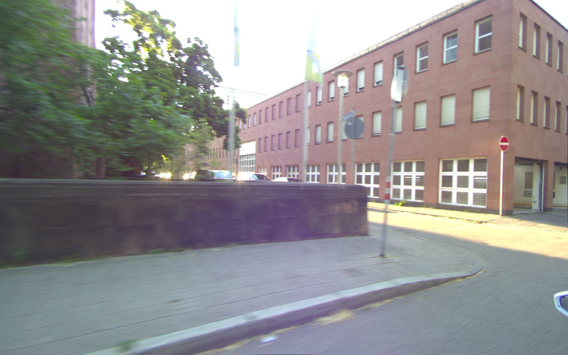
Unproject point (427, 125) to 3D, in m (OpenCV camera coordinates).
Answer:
(7.38, -2.71, 15.25)

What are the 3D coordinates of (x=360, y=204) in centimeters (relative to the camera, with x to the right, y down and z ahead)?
(182, 58, 717)

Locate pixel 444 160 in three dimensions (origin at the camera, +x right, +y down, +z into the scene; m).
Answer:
(7.99, -0.95, 14.68)

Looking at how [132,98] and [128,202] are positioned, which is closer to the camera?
[128,202]

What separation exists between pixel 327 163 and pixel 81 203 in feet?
63.0

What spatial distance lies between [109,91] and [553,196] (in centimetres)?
2361

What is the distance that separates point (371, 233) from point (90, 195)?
5900 millimetres

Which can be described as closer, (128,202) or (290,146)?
(128,202)

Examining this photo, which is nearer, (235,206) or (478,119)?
(235,206)

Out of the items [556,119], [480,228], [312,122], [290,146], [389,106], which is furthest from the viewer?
[290,146]

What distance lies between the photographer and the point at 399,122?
16.8 meters

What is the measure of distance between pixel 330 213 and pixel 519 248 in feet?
14.2

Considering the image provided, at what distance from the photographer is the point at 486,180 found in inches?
506

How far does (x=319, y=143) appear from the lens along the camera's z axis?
23077 millimetres

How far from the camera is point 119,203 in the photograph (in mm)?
4565

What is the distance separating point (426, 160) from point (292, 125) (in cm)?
1357

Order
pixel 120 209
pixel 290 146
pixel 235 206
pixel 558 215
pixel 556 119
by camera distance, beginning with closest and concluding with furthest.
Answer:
pixel 120 209, pixel 235 206, pixel 558 215, pixel 556 119, pixel 290 146

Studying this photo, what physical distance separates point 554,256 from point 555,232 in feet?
12.3

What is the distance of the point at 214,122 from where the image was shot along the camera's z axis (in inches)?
612

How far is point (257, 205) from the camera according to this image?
5.78m

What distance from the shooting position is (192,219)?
5.10 metres

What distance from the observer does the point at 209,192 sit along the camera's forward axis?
5299 millimetres

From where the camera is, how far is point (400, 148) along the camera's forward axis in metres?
16.6
